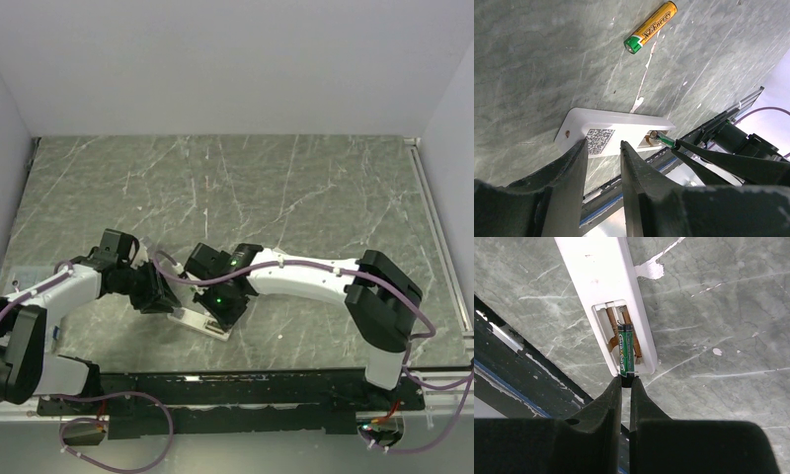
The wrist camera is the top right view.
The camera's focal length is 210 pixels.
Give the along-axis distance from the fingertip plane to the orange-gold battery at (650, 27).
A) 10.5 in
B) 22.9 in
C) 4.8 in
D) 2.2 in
D

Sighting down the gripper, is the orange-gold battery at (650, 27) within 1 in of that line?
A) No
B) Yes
A

